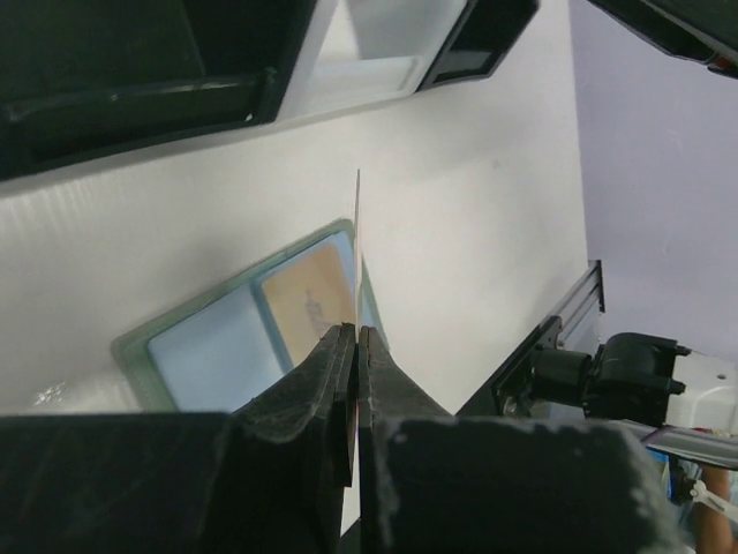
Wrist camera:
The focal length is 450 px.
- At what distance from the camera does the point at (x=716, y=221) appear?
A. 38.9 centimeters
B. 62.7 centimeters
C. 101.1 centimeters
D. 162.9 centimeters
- B
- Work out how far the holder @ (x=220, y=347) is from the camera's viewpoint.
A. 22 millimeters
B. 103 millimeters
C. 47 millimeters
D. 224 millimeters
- D
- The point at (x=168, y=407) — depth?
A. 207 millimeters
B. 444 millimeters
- A
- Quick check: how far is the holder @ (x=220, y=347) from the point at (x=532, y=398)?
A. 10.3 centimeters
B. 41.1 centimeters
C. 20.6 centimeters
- B
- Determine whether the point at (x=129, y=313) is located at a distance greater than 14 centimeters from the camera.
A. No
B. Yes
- B
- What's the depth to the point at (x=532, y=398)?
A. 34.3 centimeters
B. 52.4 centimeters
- B
